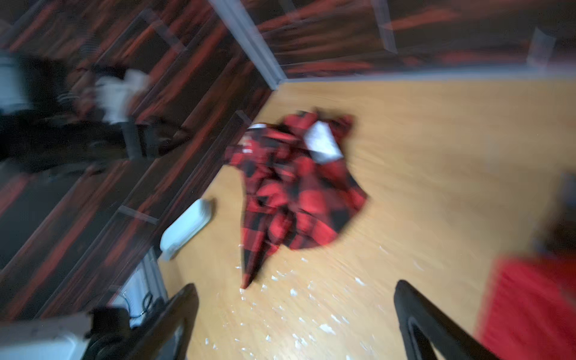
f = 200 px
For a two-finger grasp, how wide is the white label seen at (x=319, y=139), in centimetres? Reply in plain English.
The true width of the white label seen at (x=319, y=139) is 5.5 cm.
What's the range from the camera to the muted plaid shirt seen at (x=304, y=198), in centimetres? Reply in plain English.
The muted plaid shirt seen at (x=304, y=198) appears at a camera distance of 35.0 cm.
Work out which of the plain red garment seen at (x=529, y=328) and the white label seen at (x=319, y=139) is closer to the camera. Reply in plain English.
Of the plain red garment seen at (x=529, y=328) and the white label seen at (x=319, y=139), the camera is closer to the plain red garment.
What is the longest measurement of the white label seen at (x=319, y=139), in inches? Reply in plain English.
Lengthwise, the white label seen at (x=319, y=139) comes in at around 3.1 in.
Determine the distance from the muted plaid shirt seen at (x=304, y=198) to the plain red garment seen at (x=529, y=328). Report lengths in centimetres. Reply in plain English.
The muted plaid shirt seen at (x=304, y=198) and the plain red garment seen at (x=529, y=328) sit about 28.2 cm from each other.
